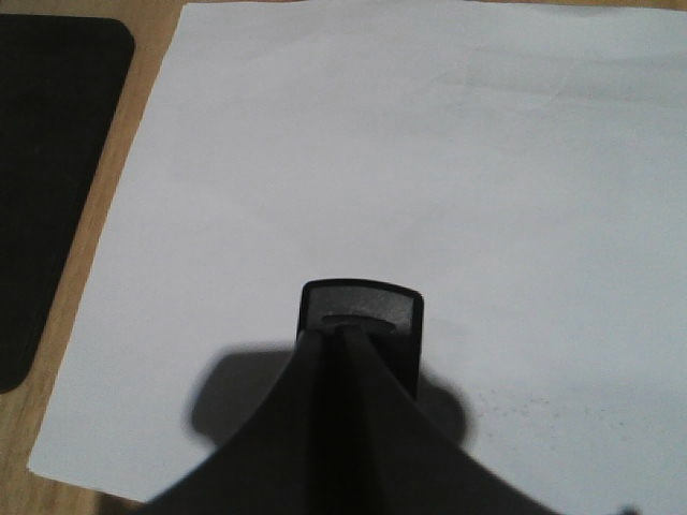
shallower of pixel [228, 353] and pixel [262, 37]: pixel [228, 353]
depth reading for pixel [203, 94]: 260 mm
pixel [566, 409] distance from viewpoint: 185 mm
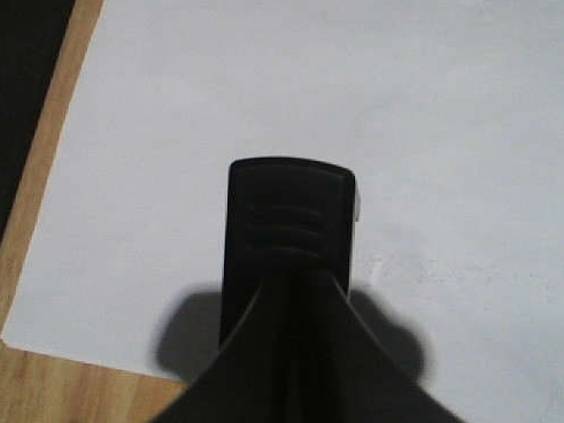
depth reading for pixel [383, 274]: 222 mm
pixel [236, 46] distance from viewpoint: 261 mm
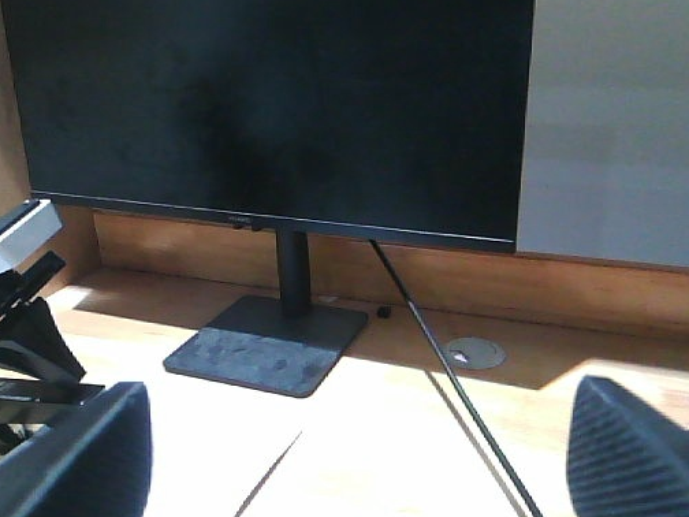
depth reading for pixel [511, 208]: 559 mm
pixel [410, 447] distance from viewpoint: 584 mm
